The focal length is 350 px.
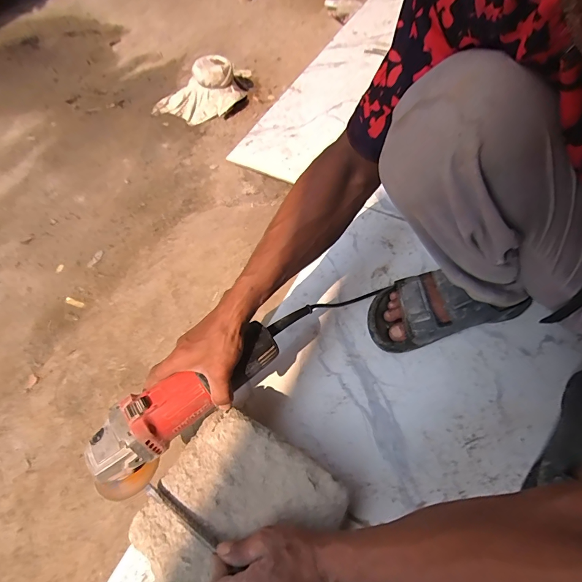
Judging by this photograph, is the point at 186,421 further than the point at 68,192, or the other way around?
the point at 68,192

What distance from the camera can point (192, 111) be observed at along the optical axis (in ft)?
4.380

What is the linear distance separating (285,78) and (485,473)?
151.5 cm

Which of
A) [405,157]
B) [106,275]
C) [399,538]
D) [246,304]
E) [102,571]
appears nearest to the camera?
[405,157]

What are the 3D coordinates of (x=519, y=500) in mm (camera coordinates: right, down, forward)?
(163, 149, 251)

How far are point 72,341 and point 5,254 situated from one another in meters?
0.420

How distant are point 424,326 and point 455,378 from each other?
9.5cm

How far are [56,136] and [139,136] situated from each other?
1.122 ft

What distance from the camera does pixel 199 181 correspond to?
1164 mm

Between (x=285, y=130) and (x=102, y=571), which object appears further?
(x=285, y=130)

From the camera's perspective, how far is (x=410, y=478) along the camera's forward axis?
1.563 feet

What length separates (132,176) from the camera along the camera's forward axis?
46.15 inches

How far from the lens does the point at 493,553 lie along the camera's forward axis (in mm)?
231

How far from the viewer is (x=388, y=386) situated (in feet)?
1.753

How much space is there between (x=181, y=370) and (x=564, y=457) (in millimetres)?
477

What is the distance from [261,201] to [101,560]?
0.744 m

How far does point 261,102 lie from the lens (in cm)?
137.0

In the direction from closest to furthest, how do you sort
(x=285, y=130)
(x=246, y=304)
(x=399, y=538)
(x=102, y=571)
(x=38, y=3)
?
(x=399, y=538) → (x=246, y=304) → (x=102, y=571) → (x=285, y=130) → (x=38, y=3)

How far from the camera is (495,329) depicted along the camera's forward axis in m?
0.571

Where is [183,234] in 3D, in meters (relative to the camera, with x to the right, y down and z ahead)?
(-0.299, -0.158, 0.981)

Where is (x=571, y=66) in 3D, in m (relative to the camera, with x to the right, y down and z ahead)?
(0.150, -0.120, 0.189)

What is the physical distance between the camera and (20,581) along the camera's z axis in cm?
50.5

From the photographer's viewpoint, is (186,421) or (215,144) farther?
(215,144)
